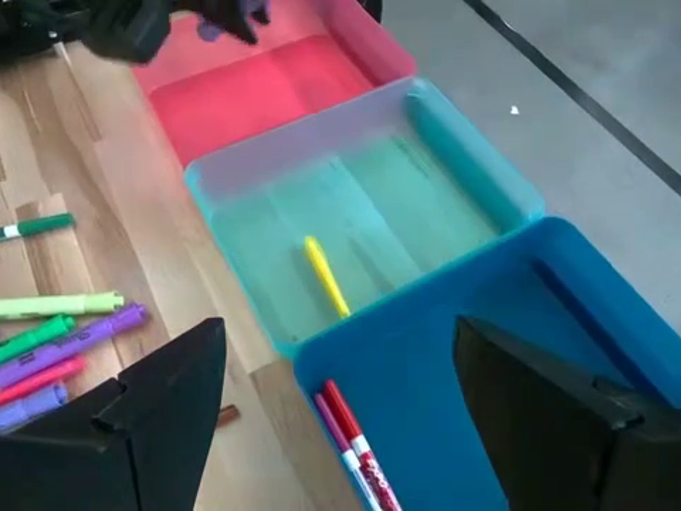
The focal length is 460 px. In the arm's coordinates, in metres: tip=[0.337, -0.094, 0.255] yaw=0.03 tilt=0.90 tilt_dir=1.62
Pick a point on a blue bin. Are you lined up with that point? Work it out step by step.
Blue bin: pixel (549, 320)
Where the gripper would land if lowered vertically: (327, 466)
Error right in the image ≈ 0.194 m
Error up in the image ≈ 0.114 m
Image right, in the arm's axes = (cos(yaw), sin(yaw)) = (cos(0.03), sin(0.03)) = (1.000, 0.030)
Image up, in the arm's axes = (-sin(yaw), cos(yaw)) = (-0.030, 1.000)
Move = error right × image right + error up × image up = 0.194 × (1.000, 0.030) + 0.114 × (-0.030, 1.000) = (0.191, 0.120) m
New position = tip + move = (0.337, -0.094) + (0.191, 0.120) = (0.528, 0.026) m
Length of the move = √(0.191² + 0.120²) = 0.226 m
Lined up (within 0.02 m)? 0.226 ≥ 0.02, so no
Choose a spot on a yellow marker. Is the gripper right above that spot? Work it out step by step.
Yellow marker: pixel (325, 277)
Where the gripper would land if lowered vertically: (327, 466)
Error right in the image ≈ 0.001 m
Error up in the image ≈ 0.148 m
Image right, in the arm's axes = (cos(yaw), sin(yaw)) = (cos(0.03), sin(0.03)) = (1.000, 0.030)
Image up, in the arm's axes = (-sin(yaw), cos(yaw)) = (-0.030, 1.000)
Move = error right × image right + error up × image up = 0.001 × (1.000, 0.030) + 0.148 × (-0.030, 1.000) = (-0.003, 0.148) m
New position = tip + move = (0.337, -0.094) + (-0.003, 0.148) = (0.334, 0.054) m
Length of the move = √((-0.003)² + 0.148²) = 0.148 m
Lined up (within 0.02 m)? 0.148 ≥ 0.02, so no
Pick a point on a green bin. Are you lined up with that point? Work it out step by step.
Green bin: pixel (464, 158)
Where the gripper would land if lowered vertically: (327, 466)
Error right in the image ≈ 0.138 m
Error up in the image ≈ 0.268 m
Image right, in the arm's axes = (cos(yaw), sin(yaw)) = (cos(0.03), sin(0.03)) = (1.000, 0.030)
Image up, in the arm's axes = (-sin(yaw), cos(yaw)) = (-0.030, 1.000)
Move = error right × image right + error up × image up = 0.138 × (1.000, 0.030) + 0.268 × (-0.030, 1.000) = (0.130, 0.272) m
New position = tip + move = (0.337, -0.094) + (0.130, 0.272) = (0.467, 0.178) m
Length of the move = √(0.130² + 0.272²) = 0.301 m
Lined up (within 0.02 m)? 0.301 ≥ 0.02, so no
